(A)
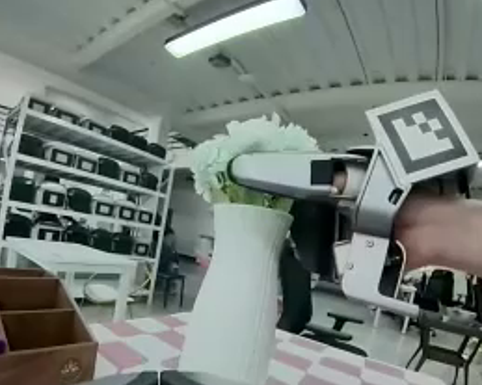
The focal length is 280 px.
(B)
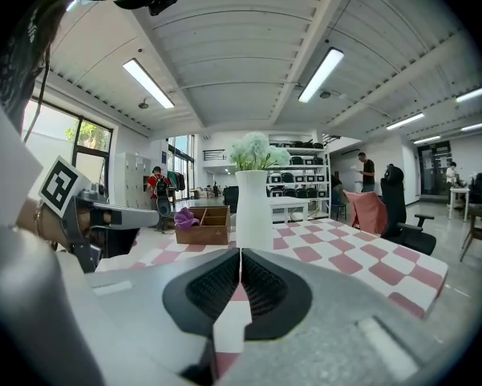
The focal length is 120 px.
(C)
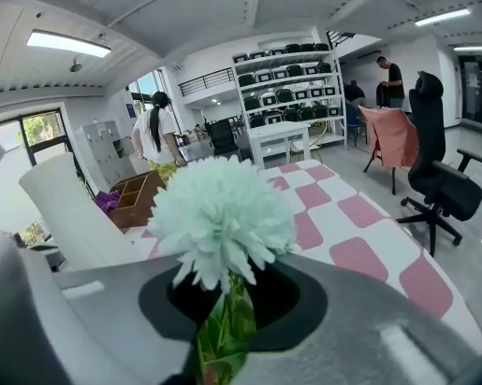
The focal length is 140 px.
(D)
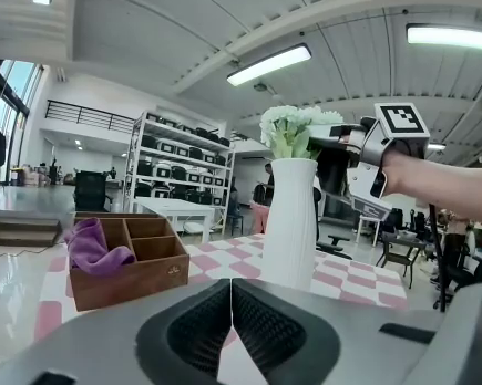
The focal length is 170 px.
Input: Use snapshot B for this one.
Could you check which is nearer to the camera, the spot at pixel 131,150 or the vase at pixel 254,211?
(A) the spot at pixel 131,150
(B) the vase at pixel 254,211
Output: B
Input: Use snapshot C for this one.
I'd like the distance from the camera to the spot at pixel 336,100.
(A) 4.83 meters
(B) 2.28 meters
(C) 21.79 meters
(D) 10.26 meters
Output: B
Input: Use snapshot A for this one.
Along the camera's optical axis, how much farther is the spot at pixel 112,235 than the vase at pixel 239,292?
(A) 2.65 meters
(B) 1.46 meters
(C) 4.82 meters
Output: A
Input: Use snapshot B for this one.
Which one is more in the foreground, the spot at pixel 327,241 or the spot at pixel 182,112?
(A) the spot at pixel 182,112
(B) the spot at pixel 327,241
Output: B
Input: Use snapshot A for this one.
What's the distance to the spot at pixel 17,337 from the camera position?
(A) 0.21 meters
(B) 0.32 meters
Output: A
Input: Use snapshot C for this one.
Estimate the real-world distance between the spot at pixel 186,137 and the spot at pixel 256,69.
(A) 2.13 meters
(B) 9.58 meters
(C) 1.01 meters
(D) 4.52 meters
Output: D
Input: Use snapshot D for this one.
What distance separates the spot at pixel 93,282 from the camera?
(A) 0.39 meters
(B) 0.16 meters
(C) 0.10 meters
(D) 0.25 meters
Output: B
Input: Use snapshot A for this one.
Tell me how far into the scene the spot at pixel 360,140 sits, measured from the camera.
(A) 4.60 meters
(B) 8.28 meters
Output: A
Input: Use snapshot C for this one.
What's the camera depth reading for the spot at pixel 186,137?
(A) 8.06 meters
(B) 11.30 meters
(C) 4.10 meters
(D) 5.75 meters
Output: D
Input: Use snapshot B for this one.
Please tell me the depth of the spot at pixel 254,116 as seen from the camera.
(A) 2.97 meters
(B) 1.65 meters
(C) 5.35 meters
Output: A
